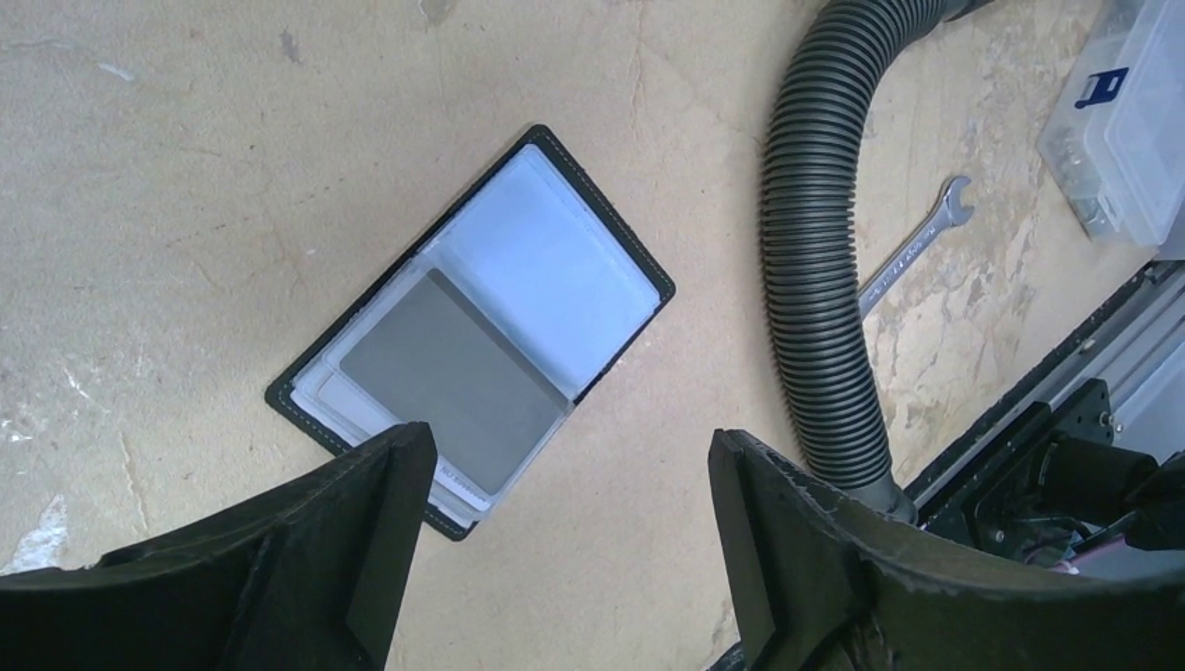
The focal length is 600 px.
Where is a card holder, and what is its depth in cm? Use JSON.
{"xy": [471, 348], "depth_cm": 25.1}
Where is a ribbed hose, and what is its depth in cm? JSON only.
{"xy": [861, 31], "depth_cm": 29.8}
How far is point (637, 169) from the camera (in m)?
0.291
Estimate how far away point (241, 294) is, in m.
0.219
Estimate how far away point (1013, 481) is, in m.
0.465
